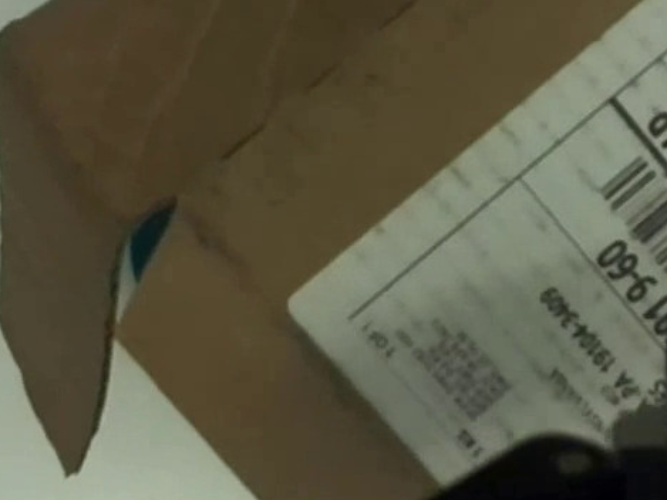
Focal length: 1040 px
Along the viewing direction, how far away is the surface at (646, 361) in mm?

Estimated at 192mm.

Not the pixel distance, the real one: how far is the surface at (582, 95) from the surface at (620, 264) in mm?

The distance is about 32mm.

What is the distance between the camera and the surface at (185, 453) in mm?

It's about 361mm away.

